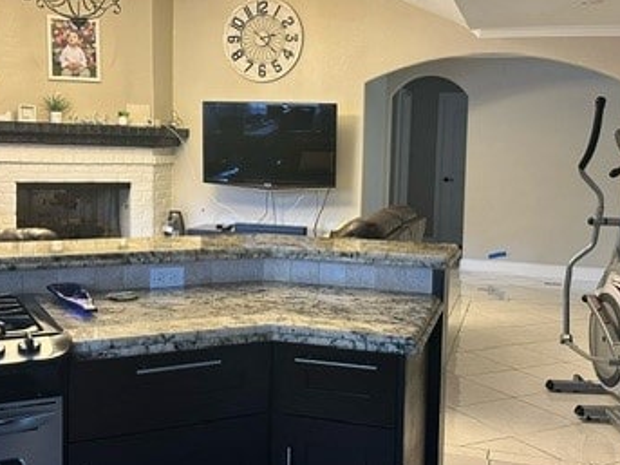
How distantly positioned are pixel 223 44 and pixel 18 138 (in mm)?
2226

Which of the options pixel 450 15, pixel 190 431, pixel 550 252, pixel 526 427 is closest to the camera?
pixel 190 431

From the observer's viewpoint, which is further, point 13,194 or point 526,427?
point 13,194

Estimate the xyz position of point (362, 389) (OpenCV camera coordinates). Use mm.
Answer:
(135, 406, 1982)

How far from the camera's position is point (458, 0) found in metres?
5.31

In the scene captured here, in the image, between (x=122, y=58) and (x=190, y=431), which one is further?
(x=122, y=58)

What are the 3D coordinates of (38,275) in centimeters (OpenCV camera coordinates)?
(-85, 13, 236)

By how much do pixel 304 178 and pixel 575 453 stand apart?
411 centimetres

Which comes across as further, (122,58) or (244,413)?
(122,58)

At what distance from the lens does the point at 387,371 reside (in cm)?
196

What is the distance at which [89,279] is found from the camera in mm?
2442

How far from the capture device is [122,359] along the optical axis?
6.05ft

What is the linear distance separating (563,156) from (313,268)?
6.18m

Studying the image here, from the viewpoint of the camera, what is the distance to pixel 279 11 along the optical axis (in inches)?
294

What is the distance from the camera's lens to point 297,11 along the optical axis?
7.42 meters

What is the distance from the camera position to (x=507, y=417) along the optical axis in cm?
407

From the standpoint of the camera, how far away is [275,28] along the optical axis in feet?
24.6

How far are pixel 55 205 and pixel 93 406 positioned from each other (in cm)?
600

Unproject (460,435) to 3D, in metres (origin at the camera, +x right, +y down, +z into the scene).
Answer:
(0.74, 0.99, 3.78)

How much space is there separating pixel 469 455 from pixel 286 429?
1761 millimetres

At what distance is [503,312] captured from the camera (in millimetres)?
6542

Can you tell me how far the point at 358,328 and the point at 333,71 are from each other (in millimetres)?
5699

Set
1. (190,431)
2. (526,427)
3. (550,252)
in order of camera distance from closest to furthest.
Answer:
(190,431) < (526,427) < (550,252)
